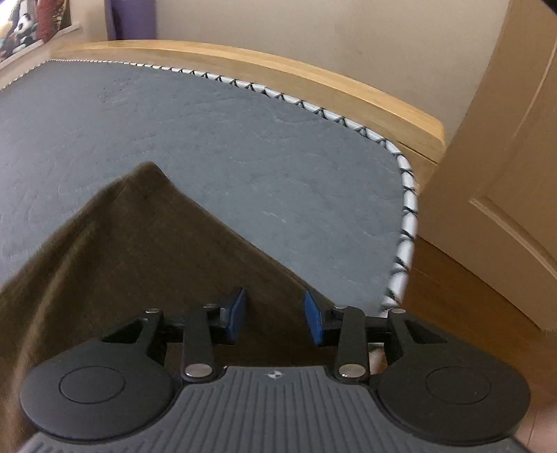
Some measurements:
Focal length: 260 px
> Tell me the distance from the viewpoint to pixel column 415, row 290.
Approximately 31.5 in.
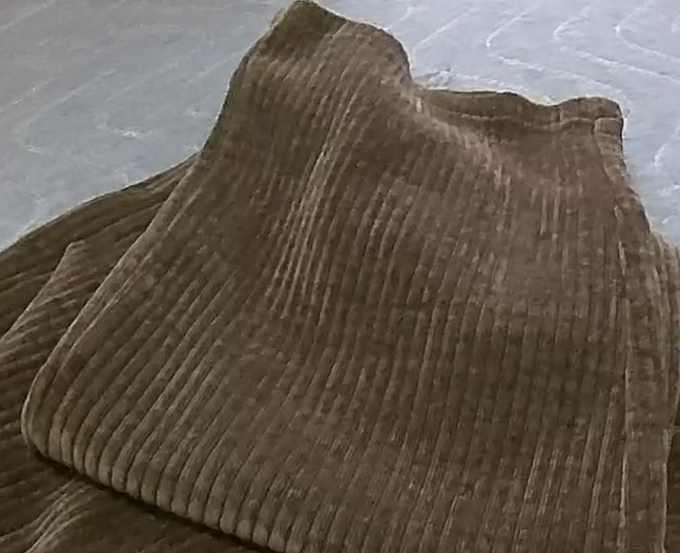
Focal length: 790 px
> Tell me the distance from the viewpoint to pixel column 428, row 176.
Approximately 15.5 in.
